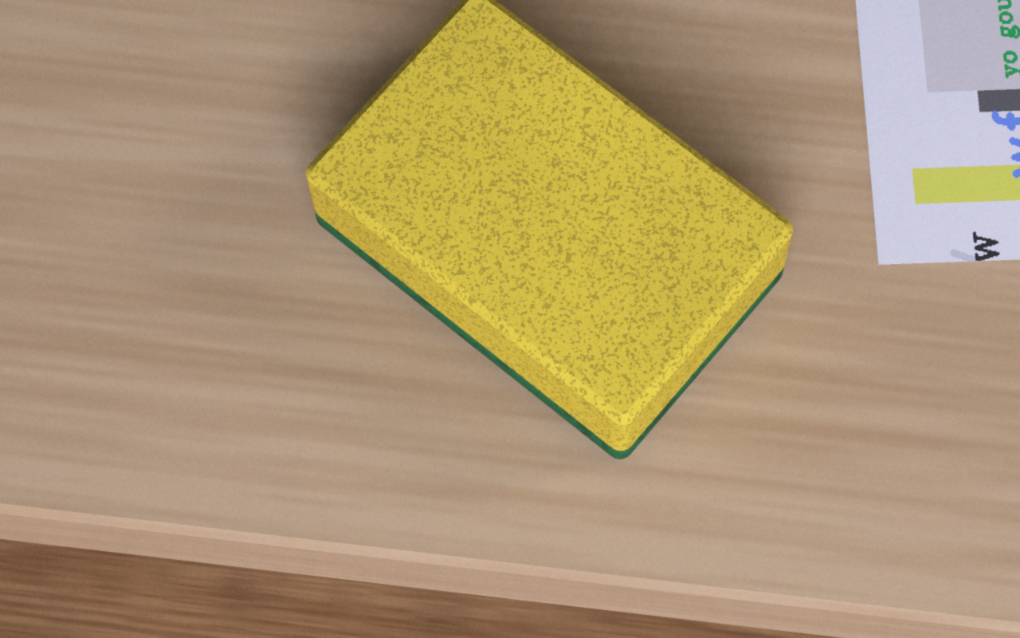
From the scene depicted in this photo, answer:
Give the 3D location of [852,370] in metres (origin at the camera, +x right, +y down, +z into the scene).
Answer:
(0.081, 0.012, 0.593)

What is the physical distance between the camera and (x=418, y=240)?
22.58 inches

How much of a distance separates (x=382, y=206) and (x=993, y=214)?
149 millimetres

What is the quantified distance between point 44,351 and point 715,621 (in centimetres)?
17.3

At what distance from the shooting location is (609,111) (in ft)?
1.915

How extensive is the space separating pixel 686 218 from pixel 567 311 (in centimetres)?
3.5

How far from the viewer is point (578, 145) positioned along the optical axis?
22.87 inches

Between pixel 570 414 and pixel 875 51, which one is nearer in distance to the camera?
pixel 570 414

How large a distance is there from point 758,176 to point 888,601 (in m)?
0.109

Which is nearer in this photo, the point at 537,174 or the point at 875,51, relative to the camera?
the point at 537,174

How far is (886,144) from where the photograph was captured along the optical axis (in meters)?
0.612

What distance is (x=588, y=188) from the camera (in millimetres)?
577

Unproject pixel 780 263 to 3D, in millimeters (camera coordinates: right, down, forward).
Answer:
(63, -13, 586)

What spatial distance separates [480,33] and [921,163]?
0.113 m

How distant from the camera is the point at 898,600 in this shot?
575 millimetres

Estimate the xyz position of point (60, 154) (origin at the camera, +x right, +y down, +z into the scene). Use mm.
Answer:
(-111, -40, 615)

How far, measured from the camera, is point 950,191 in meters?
0.608

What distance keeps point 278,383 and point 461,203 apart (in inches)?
2.49

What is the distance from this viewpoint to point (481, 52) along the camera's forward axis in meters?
0.589

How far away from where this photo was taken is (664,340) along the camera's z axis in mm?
564
